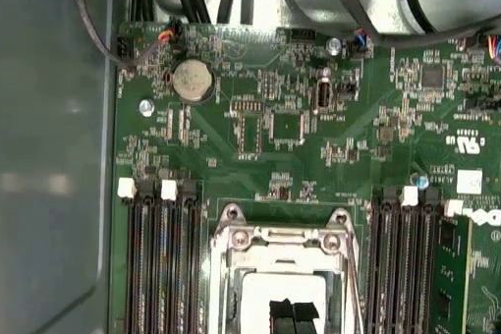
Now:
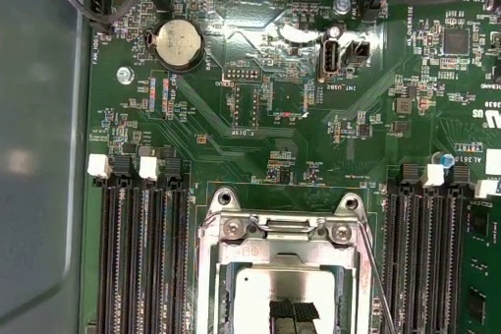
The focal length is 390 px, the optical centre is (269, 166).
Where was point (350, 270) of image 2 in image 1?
[339, 275]
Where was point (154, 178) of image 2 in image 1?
[173, 199]
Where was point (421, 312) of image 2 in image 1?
[400, 310]
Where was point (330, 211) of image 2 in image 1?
[322, 224]
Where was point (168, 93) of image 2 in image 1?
[183, 123]
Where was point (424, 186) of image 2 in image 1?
[402, 205]
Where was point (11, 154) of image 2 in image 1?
[59, 184]
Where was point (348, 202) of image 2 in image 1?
[338, 217]
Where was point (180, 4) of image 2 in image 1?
[193, 45]
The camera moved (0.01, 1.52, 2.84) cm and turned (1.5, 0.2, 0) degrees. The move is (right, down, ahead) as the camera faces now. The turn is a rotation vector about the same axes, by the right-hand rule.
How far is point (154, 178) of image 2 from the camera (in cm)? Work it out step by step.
Match in image 1: (173, 199)
Lens distortion: small
Corrected for the turn = (173, 199) rotated by (-1.5, -0.2, 0) degrees = (171, 209)
Parallax in y = 209 - 178 = 31 px
Pixels from centre = 209 - 166 = 43 px
Depth = (focal length × move down - pixels from centre × move ahead) / parallax = (390 × 1.52 - 43 × 2.84) / 31 = (592.8 - 122.12) / 31 = 470.68 / 31 = 15.2 cm
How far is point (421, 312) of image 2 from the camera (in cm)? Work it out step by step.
Match in image 1: (400, 310)
Lens distortion: small
Corrected for the turn = (400, 310) rotated by (-1.5, -0.2, 0) degrees = (400, 322)
Parallax in x = 400 - 421 = -21 px
Pixels from centre = 400 - 269 = 131 px
Depth = (focal length × move right - pixels from centre × move ahead) / parallax = (390 × 0.01 - 131 × 2.84) / (-21) = (3.9 - 372.04) / (-21) = -368.14 / (-21) = 17.5 cm
